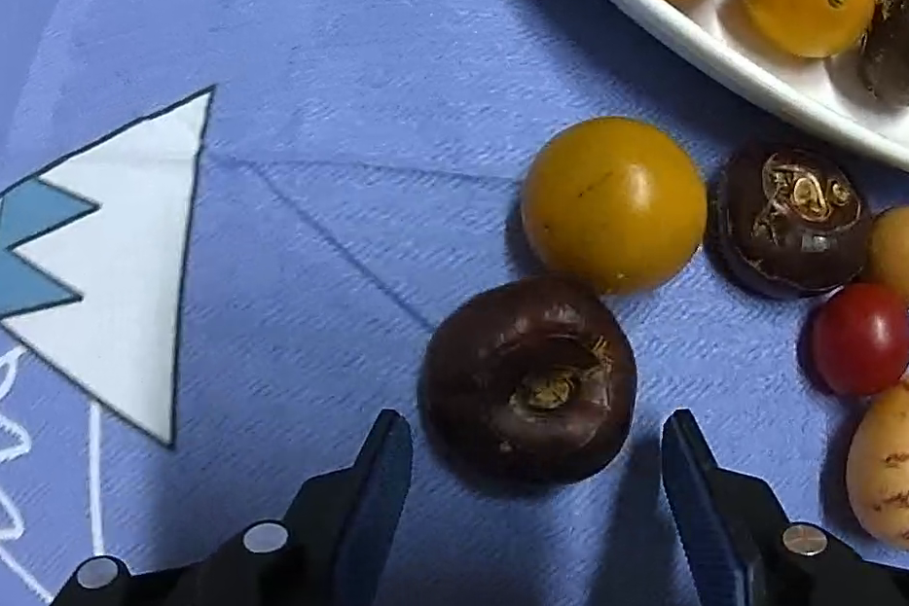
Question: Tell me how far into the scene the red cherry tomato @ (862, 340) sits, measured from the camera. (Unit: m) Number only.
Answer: 0.124

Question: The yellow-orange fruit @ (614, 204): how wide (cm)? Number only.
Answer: 3.7

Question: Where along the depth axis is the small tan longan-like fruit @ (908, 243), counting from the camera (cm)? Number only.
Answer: 12.9

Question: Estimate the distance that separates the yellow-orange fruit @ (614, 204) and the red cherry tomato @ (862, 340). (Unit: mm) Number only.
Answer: 69

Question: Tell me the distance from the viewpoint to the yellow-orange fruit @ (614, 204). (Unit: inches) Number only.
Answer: 4.3

